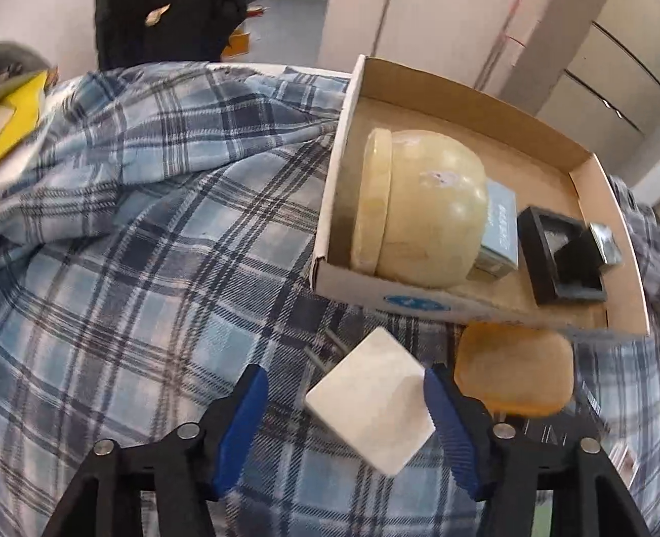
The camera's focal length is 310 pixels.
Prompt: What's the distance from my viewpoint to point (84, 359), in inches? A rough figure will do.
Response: 5

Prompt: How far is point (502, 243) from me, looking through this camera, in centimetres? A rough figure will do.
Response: 16

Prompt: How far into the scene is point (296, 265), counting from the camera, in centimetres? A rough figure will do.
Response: 16

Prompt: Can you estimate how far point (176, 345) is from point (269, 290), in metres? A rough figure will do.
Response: 0.05

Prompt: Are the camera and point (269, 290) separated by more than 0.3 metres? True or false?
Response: False.

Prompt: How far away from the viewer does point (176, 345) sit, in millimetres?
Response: 127

